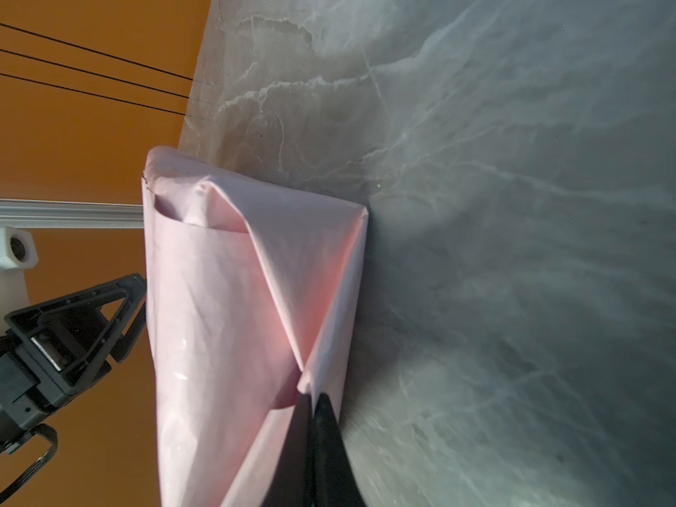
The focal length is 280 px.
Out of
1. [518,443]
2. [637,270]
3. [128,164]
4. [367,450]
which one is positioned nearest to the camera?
[637,270]

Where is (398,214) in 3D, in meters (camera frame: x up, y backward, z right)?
(0.015, -0.122, 0.025)

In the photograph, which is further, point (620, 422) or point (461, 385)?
point (461, 385)

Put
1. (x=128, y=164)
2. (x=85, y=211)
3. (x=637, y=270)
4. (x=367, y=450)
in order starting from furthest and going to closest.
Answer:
(x=85, y=211)
(x=128, y=164)
(x=367, y=450)
(x=637, y=270)

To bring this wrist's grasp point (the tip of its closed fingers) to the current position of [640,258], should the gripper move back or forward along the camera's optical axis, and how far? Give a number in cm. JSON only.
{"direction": "back", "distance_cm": 2.4}

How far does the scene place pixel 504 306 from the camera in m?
0.093

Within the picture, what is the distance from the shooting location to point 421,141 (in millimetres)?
112

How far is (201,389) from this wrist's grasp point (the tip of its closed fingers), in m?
0.041

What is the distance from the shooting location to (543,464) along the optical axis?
0.087 meters

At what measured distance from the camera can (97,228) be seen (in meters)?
0.625

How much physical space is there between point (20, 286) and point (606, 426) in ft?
1.146

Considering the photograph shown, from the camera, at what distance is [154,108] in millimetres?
440

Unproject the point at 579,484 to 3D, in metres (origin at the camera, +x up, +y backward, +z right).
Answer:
(-0.056, -0.082, 0.062)

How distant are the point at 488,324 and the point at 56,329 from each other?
10.51 inches

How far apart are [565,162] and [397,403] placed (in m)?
0.101

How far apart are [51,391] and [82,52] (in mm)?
397

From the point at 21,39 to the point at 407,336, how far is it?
0.528 metres

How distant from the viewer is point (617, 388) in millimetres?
75

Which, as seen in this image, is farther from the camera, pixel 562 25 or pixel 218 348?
pixel 218 348

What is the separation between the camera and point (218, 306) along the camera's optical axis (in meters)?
0.100

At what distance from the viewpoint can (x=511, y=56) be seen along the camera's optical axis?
8.8 cm

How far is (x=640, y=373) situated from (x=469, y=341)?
3.9 cm

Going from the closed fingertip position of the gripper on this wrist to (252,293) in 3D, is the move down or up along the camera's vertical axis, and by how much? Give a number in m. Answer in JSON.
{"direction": "up", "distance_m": 0.034}

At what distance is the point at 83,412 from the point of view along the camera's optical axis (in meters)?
0.515

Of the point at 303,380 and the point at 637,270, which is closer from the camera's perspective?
the point at 637,270

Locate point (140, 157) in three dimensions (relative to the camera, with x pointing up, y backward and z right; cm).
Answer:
(17.8, -52.5, -39.3)

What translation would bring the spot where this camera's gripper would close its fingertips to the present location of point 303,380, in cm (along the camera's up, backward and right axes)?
(0.9, 0.1, -0.2)
